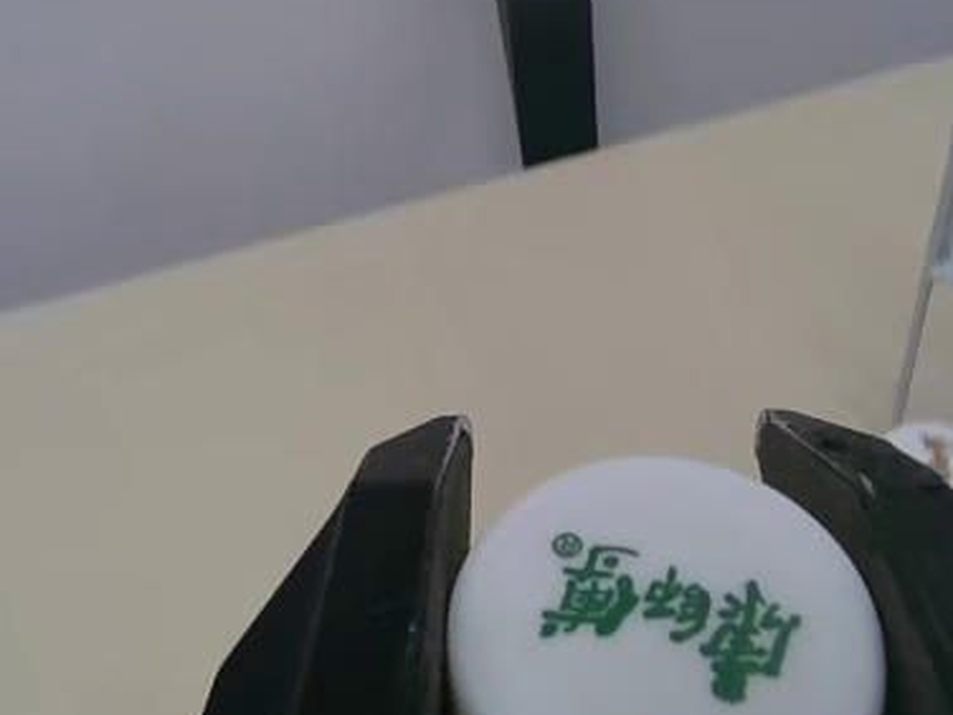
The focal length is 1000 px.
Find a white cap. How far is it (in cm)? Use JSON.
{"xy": [665, 640], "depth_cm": 6.8}
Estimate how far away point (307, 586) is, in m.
0.07
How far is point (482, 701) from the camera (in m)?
0.07
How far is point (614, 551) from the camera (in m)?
0.07
